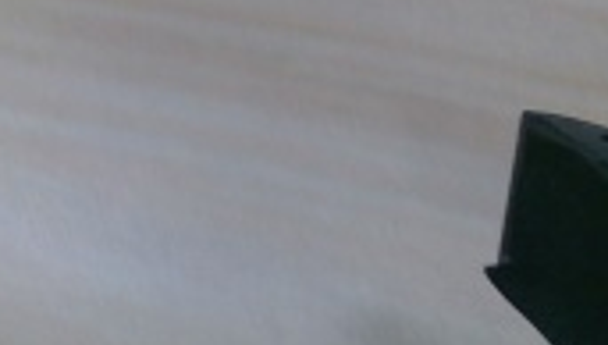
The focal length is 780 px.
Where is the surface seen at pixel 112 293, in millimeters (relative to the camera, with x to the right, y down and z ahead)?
(-36, 23, 143)

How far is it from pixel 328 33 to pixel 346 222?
1.66 inches

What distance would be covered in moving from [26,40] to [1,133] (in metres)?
0.023

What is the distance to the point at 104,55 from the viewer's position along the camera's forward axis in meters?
0.161

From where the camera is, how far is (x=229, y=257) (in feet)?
0.487

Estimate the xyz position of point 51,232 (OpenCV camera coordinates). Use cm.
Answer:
(-4.9, 1.2, 14.6)

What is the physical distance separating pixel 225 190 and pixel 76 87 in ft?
0.128

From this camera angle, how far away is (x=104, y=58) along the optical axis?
0.529ft

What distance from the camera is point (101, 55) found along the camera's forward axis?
161 mm

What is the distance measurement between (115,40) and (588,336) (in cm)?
10.9

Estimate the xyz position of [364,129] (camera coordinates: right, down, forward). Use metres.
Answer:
(0.011, -0.009, 0.162)

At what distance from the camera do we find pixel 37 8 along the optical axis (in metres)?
0.164

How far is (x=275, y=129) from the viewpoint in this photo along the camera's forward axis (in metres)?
0.159

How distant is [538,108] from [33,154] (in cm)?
10.3

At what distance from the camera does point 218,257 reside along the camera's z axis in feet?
0.486

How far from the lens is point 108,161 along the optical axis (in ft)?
0.501

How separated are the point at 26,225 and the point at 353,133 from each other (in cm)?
6.8

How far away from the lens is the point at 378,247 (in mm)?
153
